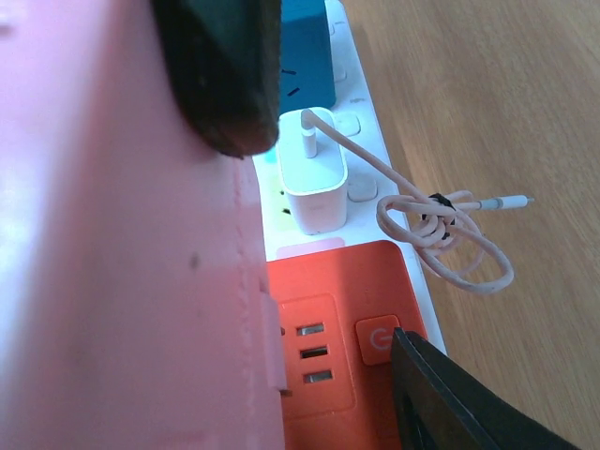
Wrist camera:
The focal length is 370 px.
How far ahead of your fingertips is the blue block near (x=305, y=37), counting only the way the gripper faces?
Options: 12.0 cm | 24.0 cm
12.0 cm
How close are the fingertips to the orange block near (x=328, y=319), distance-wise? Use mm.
14 mm
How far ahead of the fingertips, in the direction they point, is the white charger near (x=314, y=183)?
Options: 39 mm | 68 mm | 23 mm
68 mm
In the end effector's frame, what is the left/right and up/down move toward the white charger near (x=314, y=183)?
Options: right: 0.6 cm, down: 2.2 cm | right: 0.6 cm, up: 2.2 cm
right: 0.6 cm, up: 2.2 cm
